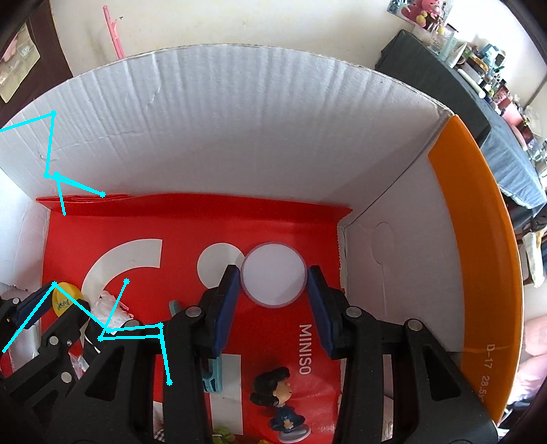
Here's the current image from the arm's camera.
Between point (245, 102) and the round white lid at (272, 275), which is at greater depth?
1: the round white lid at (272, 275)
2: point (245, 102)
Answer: 1
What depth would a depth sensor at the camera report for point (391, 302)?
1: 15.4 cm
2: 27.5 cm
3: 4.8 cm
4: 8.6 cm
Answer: 4
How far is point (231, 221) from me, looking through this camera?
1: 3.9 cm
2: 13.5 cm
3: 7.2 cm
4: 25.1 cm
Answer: 2
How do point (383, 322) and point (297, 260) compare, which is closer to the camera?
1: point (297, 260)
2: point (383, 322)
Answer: 2
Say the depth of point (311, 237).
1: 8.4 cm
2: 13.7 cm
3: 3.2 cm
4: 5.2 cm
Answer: 2
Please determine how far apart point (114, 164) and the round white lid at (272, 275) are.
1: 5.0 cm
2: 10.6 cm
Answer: 2
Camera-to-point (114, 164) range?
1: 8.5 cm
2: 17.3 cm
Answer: 1
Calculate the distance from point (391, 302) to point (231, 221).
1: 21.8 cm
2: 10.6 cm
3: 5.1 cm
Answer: 2
